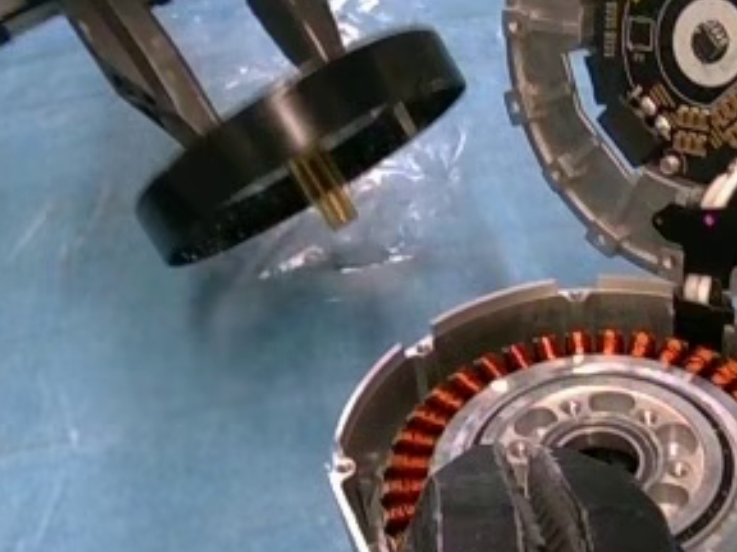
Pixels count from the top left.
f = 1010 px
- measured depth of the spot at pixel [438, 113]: 0.238m
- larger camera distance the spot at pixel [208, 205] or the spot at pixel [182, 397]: the spot at pixel [182, 397]
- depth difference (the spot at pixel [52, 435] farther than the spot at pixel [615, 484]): 0.162m
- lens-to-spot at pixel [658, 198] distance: 0.198m
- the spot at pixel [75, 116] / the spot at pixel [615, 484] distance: 0.340m
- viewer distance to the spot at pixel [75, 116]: 0.387m
